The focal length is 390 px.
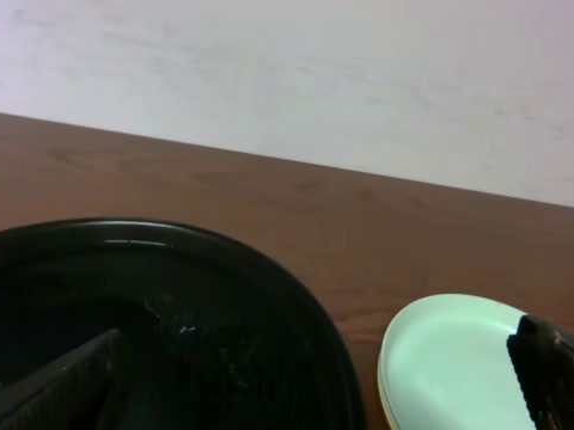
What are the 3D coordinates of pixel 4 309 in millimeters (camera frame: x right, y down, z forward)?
(-207, 70, 296)

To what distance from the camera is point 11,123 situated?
58.9 centimetres

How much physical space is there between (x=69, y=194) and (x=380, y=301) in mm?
362

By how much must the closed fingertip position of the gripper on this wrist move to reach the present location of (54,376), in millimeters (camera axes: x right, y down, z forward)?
(-48, -5, -22)

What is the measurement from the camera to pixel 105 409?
88 mm

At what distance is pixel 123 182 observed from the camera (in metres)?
0.491

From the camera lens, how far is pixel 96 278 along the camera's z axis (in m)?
0.336

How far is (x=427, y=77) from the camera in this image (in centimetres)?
55.0

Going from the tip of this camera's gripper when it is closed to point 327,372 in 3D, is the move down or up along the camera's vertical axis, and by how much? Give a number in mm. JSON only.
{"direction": "down", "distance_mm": 79}

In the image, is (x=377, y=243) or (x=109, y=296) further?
(x=377, y=243)

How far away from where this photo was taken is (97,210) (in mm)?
430

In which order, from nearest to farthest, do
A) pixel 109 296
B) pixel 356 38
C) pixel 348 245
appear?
pixel 109 296
pixel 348 245
pixel 356 38

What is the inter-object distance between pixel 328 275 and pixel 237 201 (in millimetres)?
164

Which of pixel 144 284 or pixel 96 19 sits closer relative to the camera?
pixel 144 284

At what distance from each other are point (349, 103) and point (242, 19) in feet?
0.621

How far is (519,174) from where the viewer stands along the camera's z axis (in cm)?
62.0

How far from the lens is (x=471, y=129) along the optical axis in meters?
0.586

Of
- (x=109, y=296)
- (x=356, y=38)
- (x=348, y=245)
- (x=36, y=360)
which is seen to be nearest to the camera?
(x=36, y=360)

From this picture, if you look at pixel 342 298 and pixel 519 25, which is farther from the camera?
pixel 519 25

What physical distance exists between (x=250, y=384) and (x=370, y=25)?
18.59 inches

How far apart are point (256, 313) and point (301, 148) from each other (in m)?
0.350

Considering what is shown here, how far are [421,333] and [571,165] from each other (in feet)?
1.628

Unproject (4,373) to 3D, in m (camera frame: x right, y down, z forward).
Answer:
(-0.178, 0.100, 0.255)

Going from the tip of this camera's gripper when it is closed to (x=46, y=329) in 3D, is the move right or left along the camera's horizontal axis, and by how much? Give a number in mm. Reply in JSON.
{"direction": "left", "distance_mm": 178}

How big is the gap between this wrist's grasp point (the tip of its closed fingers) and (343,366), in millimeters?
195

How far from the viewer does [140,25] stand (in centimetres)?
53.7

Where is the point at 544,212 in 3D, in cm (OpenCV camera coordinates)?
(42.2, -0.5, 60.6)
